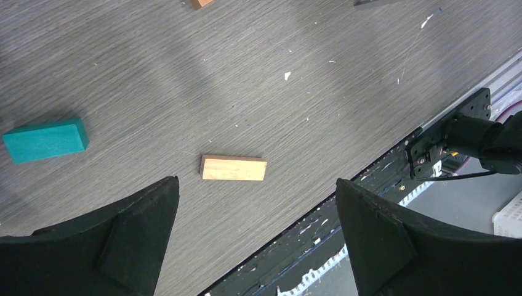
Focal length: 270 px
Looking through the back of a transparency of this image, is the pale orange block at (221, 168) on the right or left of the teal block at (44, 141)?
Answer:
Left
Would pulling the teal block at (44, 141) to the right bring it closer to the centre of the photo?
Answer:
Yes
